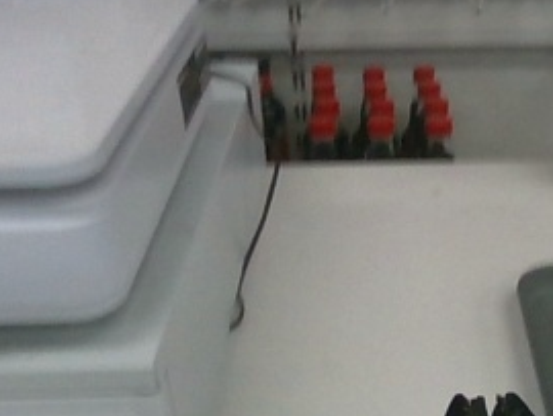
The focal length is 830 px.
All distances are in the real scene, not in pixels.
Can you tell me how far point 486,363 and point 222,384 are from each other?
0.16m

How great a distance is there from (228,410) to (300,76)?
78.2 centimetres

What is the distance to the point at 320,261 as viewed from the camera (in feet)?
2.07

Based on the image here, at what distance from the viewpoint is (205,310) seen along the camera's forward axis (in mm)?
464

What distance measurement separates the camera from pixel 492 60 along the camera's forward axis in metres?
1.17

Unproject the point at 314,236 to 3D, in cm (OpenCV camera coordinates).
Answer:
(3.2, 2.3, 66.7)

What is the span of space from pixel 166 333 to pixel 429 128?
2.059 feet

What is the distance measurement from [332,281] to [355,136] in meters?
0.40

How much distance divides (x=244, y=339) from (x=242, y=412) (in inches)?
2.88

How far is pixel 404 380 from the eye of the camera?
494 millimetres

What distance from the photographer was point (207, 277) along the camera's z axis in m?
0.47

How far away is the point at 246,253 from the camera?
2.050 feet

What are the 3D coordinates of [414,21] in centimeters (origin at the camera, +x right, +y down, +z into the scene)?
(19.4, -26.2, 115.1)

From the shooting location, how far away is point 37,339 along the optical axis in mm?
367

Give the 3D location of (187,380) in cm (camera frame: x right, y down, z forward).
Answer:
(-4.2, 8.3, 40.7)

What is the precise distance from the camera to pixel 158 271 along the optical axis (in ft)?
1.36

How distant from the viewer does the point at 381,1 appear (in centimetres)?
114.5
